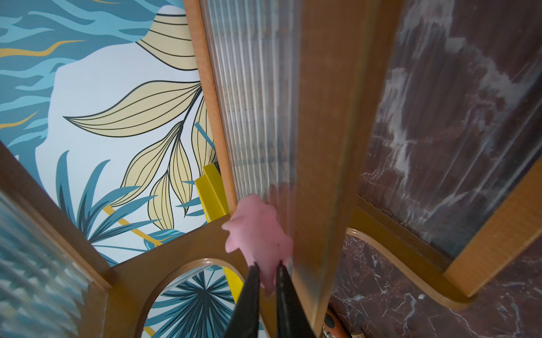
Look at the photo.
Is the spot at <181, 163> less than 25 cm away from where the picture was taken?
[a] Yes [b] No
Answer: [b]
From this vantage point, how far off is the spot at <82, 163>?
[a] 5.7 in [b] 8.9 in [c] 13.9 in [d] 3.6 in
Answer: [c]
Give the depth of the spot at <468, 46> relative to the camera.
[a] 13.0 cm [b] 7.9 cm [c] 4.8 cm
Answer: [a]
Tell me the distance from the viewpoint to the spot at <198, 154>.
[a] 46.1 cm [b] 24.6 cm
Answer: [a]
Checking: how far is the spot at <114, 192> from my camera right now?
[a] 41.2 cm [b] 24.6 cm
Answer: [a]
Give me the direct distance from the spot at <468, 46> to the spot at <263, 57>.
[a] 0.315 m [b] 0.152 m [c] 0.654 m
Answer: [b]
